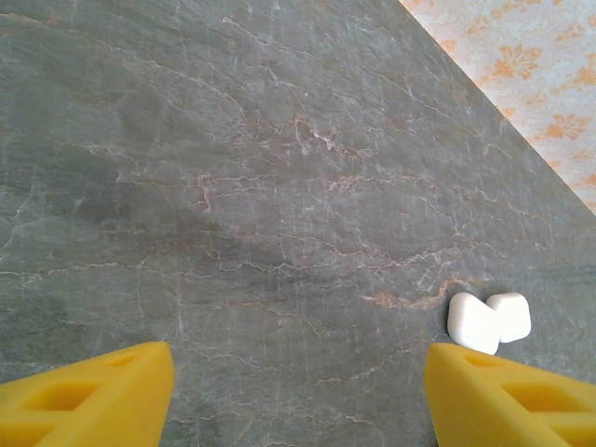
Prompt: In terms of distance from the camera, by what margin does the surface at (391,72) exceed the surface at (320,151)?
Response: 7.6 centimetres

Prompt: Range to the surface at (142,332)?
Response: 17.5 centimetres

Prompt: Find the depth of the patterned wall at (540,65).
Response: 43.5 centimetres

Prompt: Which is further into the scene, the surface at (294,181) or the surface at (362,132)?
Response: the surface at (362,132)

